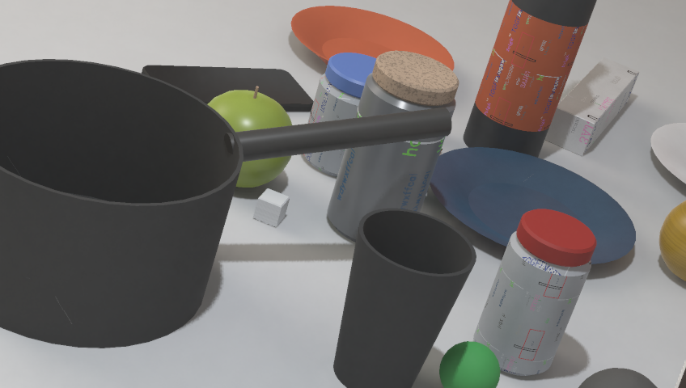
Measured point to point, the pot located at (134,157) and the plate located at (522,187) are 40.1 centimeters apart.
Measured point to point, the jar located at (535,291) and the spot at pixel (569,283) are 2.5 centimeters apart.
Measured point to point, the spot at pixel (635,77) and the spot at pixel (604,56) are 14.7 centimeters apart.
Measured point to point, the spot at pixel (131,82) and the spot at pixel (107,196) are 9.9 centimeters apart.
